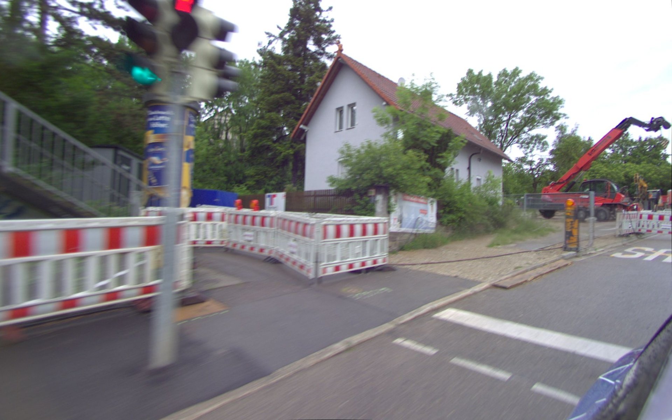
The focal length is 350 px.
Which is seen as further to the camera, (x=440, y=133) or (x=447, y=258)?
(x=440, y=133)

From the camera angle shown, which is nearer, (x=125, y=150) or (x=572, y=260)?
(x=572, y=260)

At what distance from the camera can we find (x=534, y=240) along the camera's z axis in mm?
13012

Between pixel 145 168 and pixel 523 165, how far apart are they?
45494mm

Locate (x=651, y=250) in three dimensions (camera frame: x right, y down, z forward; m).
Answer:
(10.89, 1.45, 11.82)

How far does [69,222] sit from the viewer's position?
5939 millimetres

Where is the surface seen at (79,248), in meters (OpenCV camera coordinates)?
(-2.71, 0.44, 3.73)

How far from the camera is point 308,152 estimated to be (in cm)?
1893

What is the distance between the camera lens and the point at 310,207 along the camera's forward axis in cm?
1183

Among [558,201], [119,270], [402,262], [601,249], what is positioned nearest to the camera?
[119,270]

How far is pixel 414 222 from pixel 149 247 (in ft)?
27.5

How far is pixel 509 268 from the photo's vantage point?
7.67 meters

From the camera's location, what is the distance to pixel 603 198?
2222 cm

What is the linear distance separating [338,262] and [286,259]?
5.16ft

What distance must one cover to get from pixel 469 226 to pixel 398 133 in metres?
5.60

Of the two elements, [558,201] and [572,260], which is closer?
[572,260]

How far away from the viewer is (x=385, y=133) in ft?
39.9

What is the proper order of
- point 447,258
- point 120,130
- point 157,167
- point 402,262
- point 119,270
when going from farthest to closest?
point 120,130
point 157,167
point 447,258
point 402,262
point 119,270

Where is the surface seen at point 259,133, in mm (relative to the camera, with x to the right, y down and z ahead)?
(-4536, -4410, 21861)

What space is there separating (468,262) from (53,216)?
8.57 m

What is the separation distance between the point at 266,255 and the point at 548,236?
1183 centimetres

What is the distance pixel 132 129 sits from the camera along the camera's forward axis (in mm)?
12161

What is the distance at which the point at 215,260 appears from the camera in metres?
7.86
